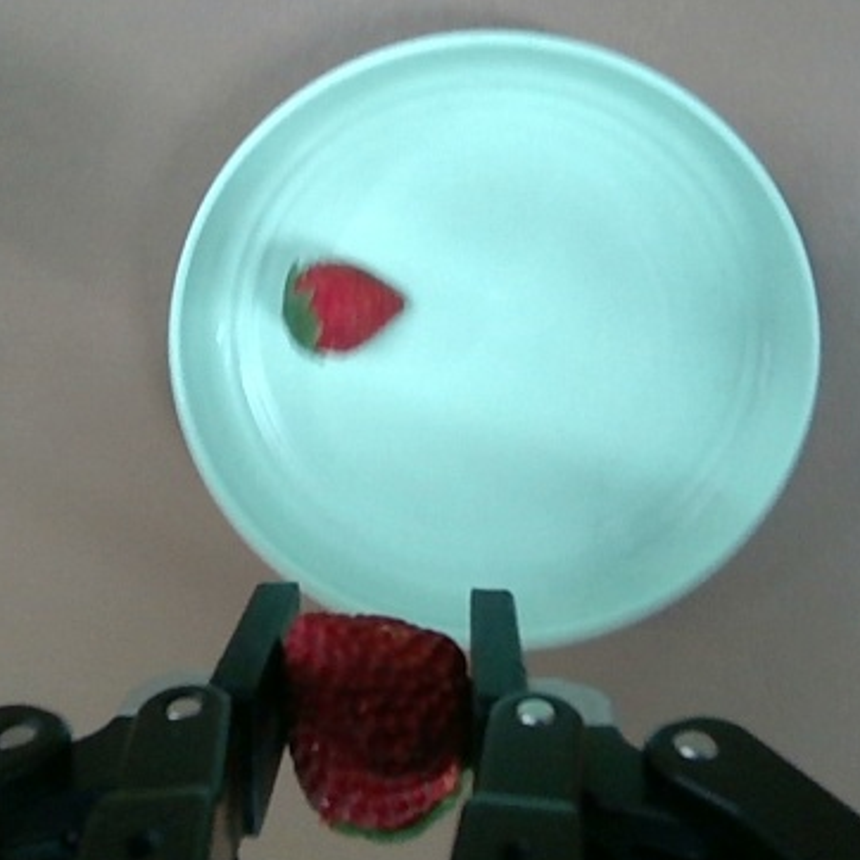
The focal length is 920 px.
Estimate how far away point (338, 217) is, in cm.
29.1
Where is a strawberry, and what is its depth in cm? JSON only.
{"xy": [376, 683], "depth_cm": 13.6}
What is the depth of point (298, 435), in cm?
31.3
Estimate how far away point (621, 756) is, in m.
0.12
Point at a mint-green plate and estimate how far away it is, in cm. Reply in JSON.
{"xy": [571, 424], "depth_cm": 30.8}
